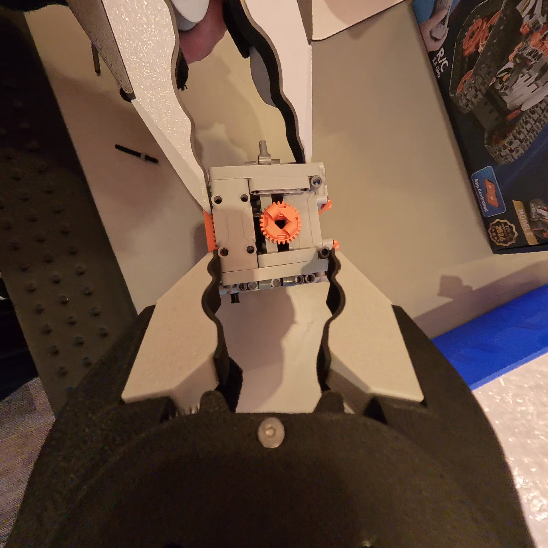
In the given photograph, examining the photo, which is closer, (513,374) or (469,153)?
(513,374)

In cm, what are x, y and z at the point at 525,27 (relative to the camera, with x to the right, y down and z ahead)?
(20.4, -19.9, 18.6)

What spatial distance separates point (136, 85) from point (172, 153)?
0.029 m

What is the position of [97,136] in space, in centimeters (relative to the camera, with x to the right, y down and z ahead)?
(-19.1, -14.9, 24.9)

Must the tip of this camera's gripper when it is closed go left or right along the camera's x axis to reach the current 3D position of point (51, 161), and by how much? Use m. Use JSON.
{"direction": "left", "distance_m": 0.224}

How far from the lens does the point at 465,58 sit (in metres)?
0.236

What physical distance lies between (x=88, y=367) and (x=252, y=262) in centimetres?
21.0

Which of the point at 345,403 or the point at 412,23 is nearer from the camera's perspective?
the point at 345,403

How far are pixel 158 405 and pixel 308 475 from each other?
0.039 metres

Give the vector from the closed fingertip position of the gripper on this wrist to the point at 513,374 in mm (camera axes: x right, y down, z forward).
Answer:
(188, 94, 29)

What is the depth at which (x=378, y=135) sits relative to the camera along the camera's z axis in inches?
10.61

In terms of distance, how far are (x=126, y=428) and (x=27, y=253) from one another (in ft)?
0.889

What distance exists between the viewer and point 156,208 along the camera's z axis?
251 millimetres

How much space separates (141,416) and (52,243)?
0.259 m

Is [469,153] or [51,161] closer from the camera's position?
[51,161]

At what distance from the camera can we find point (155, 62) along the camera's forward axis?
0.338 ft

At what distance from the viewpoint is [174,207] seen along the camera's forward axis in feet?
0.827

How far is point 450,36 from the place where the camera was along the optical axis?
9.57 inches

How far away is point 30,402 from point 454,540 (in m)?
1.755

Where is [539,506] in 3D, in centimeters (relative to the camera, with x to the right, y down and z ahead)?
(16.8, 14.7, 14.6)

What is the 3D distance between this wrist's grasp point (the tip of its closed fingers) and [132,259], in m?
0.180

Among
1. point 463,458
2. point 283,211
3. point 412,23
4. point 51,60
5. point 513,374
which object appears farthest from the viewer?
point 412,23

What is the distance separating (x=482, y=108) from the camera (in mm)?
235

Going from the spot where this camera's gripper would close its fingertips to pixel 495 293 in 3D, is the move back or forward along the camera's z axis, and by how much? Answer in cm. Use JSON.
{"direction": "forward", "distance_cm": 12.0}

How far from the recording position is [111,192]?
0.248 m

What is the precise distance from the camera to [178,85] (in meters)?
0.137

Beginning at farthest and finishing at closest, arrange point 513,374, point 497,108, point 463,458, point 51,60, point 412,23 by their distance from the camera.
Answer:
point 412,23
point 51,60
point 497,108
point 513,374
point 463,458
